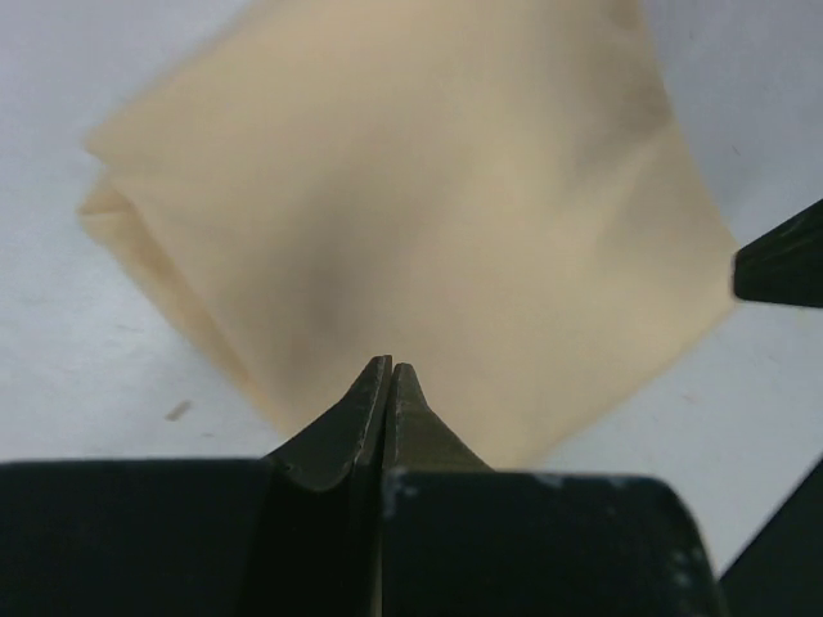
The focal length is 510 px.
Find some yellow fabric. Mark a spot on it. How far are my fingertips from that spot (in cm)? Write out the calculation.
Where the fingertips would meet: pixel (391, 372), depth ≈ 14.9 cm
Yellow fabric: pixel (453, 187), depth ≈ 24.5 cm
Ahead = object depth - fingertip depth = 24.5 - 14.9 = 9.6 cm
Right of the fingertips ≈ 2.7 cm
Down from the fingertips ≈ -7.9 cm
Distance = √(ahead² + right² + down²) = √(9.6² + 2.7² + (-7.9)²) = 12.7 cm
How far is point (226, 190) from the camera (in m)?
0.218
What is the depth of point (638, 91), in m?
0.264
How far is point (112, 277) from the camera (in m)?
0.211
